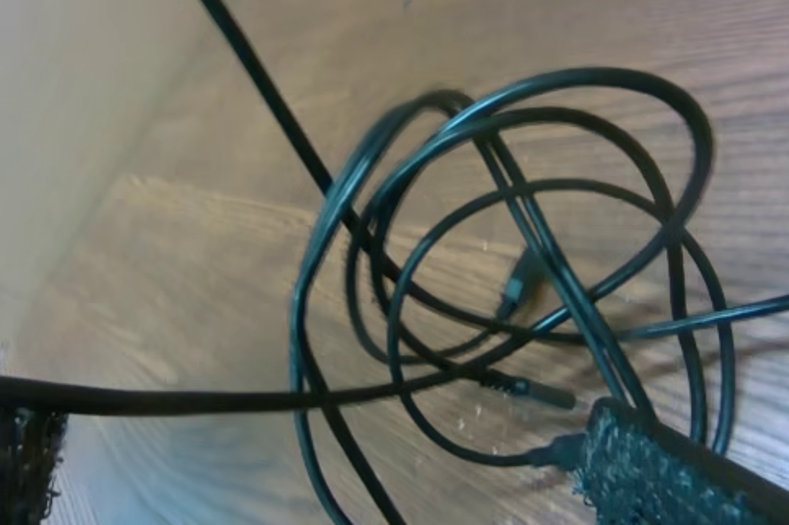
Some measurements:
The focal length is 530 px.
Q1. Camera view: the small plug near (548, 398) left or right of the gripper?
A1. right

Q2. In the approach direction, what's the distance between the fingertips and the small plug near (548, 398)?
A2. 0.106 m

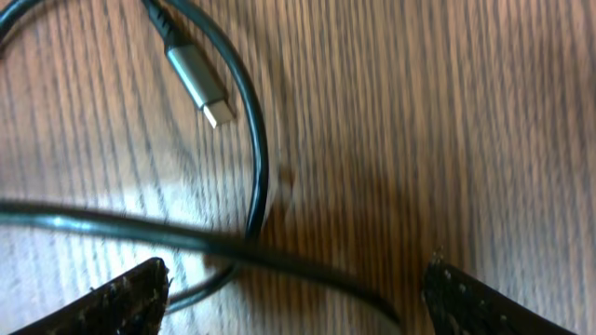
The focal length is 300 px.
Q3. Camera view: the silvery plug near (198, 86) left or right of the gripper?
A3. left

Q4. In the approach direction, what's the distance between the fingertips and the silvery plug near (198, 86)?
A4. 0.031 m

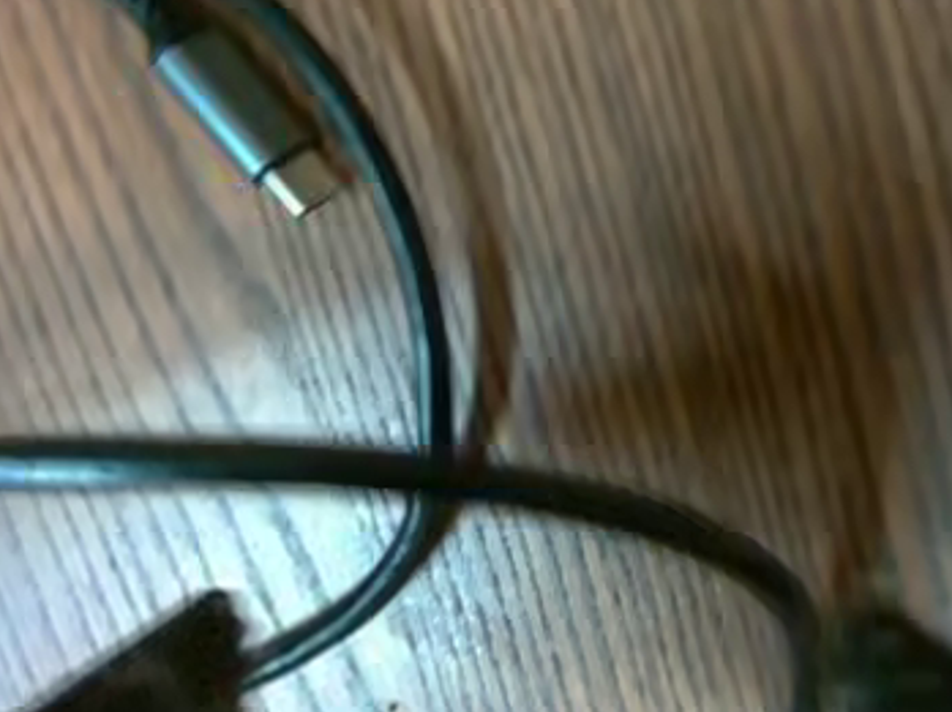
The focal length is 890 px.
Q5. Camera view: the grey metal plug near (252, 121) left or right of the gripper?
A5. left

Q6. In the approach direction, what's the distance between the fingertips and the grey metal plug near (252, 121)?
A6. 0.049 m

